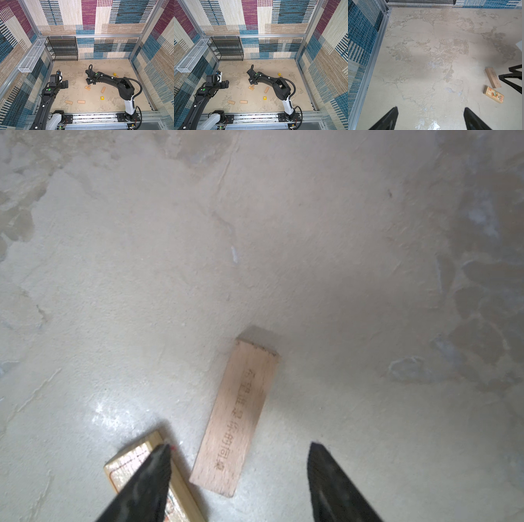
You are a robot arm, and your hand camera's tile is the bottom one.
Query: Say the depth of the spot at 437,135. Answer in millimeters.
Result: 151mm
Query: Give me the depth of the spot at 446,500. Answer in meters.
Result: 0.160m
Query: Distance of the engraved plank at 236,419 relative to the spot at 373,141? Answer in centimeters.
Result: 16.3cm
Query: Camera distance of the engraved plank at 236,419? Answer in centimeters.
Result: 13.9cm
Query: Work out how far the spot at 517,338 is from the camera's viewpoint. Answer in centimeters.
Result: 15.7cm
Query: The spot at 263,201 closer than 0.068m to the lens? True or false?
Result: False
